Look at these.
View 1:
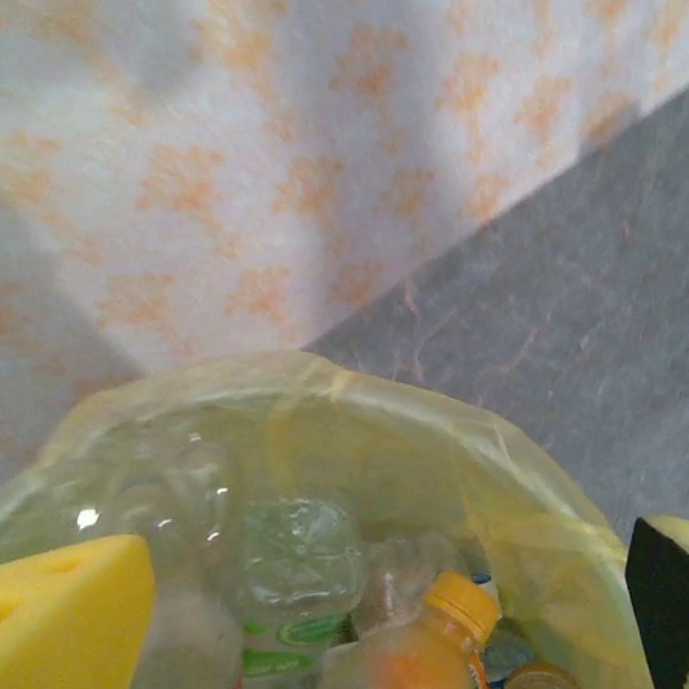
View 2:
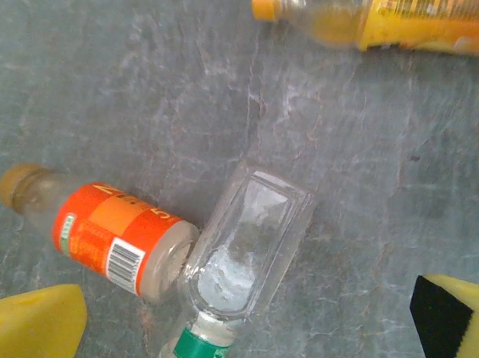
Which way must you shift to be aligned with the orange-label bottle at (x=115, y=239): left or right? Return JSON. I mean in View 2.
{"answer": "left"}

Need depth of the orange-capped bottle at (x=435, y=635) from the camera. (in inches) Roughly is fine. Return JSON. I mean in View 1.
{"answer_in": 10}

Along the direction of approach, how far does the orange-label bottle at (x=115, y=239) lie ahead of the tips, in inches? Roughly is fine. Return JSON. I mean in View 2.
{"answer_in": 4}

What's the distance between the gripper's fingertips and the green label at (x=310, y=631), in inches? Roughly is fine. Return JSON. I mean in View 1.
{"answer_in": 8}

